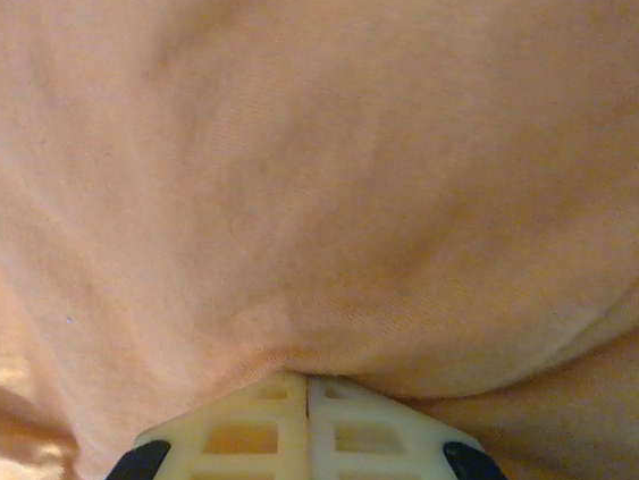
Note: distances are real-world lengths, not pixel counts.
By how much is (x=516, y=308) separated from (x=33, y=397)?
0.152 metres

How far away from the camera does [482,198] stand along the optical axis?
7.2 cm

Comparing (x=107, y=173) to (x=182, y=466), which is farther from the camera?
(x=107, y=173)

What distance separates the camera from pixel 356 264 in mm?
81

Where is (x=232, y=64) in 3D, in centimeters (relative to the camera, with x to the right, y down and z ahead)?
(-1.5, -3.1, 7.7)

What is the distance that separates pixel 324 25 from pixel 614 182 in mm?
50

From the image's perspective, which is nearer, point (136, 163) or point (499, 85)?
point (499, 85)

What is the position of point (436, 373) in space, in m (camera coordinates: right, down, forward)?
(0.021, 0.024, 0.081)

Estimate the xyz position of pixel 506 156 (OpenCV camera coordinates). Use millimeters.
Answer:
(29, -13, 69)

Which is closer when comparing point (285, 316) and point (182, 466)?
point (182, 466)

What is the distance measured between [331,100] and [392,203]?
0.020 meters

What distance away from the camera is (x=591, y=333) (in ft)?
0.235

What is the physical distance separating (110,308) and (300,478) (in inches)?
3.00

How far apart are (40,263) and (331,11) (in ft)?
0.334

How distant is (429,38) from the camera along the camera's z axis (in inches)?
2.61

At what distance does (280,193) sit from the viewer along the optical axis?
8.1 cm

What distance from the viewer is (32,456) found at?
0.497ft

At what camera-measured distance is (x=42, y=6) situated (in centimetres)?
8.8

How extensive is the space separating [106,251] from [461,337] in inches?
3.25

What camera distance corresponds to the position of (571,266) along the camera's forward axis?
70 millimetres

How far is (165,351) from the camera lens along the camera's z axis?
0.109 metres
